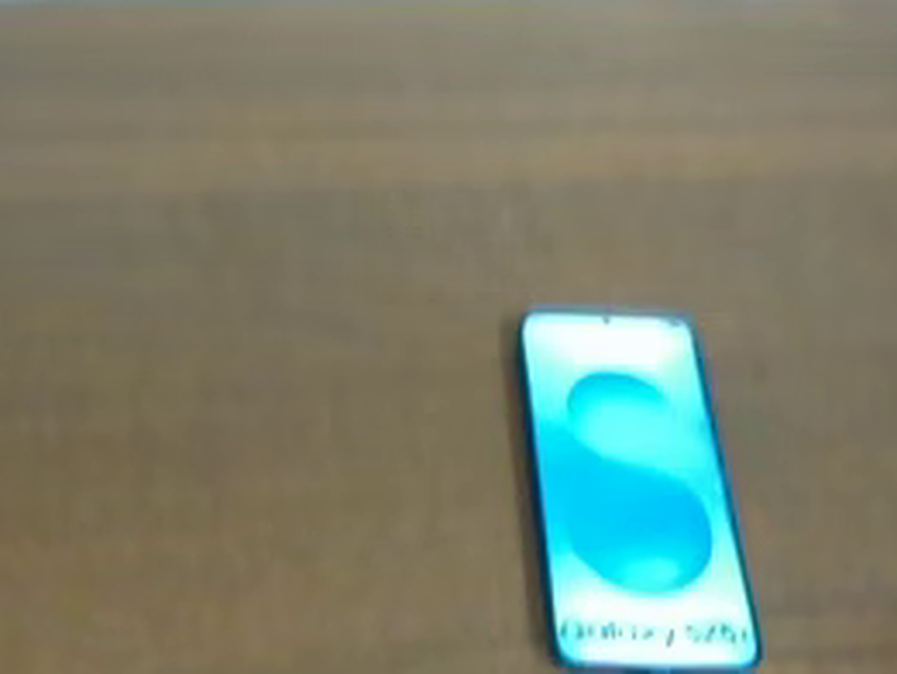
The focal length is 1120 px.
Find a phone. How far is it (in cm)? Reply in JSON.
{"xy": [651, 600], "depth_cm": 40.3}
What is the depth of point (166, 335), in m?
0.463
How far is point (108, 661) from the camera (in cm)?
38.5
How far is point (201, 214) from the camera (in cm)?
50.0
